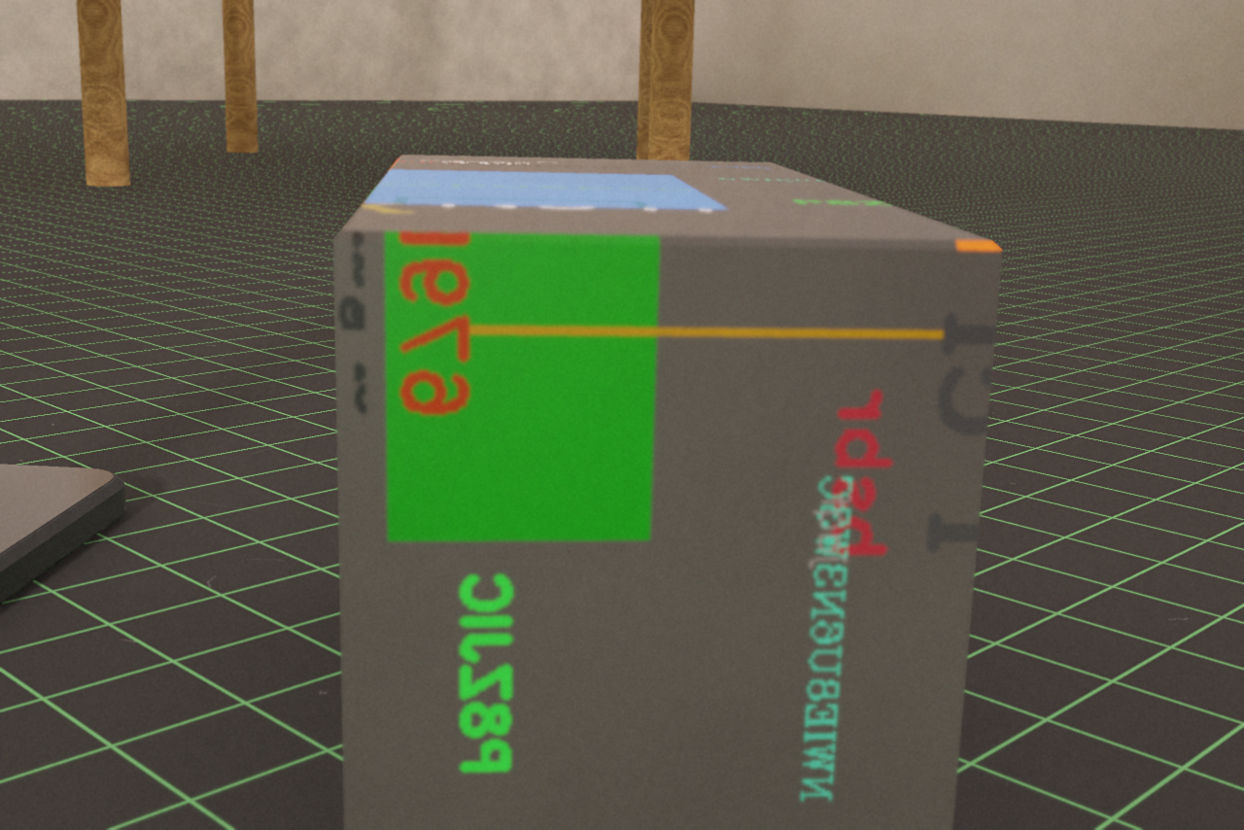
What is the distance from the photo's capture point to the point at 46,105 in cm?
233.0

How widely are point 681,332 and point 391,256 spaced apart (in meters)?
0.03

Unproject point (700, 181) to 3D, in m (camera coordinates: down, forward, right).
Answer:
(-0.033, 0.206, 0.011)

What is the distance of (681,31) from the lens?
0.97 metres

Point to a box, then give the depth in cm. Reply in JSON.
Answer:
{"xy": [654, 498], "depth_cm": 14.5}

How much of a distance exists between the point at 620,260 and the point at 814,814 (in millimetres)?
62

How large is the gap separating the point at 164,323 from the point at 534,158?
0.29 metres

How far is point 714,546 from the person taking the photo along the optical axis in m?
0.15

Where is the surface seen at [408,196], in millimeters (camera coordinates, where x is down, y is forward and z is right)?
(-25, 171, -25)

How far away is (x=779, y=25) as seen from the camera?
3433mm

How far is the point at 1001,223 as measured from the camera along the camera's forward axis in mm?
913

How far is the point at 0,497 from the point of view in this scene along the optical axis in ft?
0.90

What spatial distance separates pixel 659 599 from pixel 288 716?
0.08 m

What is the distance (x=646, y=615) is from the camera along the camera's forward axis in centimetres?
14.8

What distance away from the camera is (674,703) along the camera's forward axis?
0.493 ft

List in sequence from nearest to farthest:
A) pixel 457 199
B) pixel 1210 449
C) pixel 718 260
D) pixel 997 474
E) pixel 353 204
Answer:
pixel 718 260 → pixel 457 199 → pixel 997 474 → pixel 1210 449 → pixel 353 204

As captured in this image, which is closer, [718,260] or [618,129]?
[718,260]

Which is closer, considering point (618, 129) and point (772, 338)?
point (772, 338)
